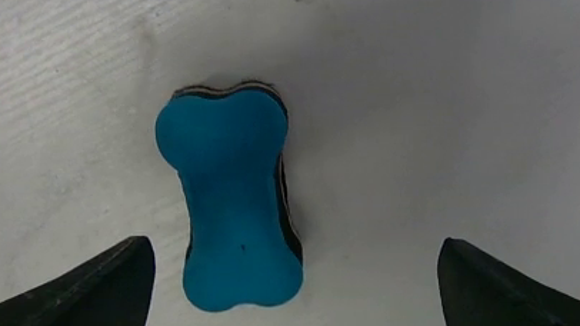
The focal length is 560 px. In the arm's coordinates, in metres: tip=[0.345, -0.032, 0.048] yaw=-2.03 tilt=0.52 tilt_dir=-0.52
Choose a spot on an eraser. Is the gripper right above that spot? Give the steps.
Eraser: pixel (232, 199)
Going straight down, the gripper lands at: (282, 202)
Offset right in the picture ≈ -0.015 m
Offset up in the picture ≈ 0.004 m
Picture right, in the arm's axes = (cos(yaw), sin(yaw)) = (cos(-2.03), sin(-2.03)) = (-0.443, -0.896)
Picture up, in the arm's axes = (-sin(yaw), cos(yaw)) = (0.896, -0.443)
Move = offset right · picture right + offset up · picture up = -0.015 · (-0.443, -0.896) + 0.004 · (0.896, -0.443) = (0.010, 0.012) m
Goal = tip + move = (0.345, -0.032) + (0.010, 0.012) = (0.355, -0.020) m
Length of the move = √(0.010² + 0.012²) = 0.016 m
Lined up (within 0.02 m)? 0.016 < 0.02, so yes
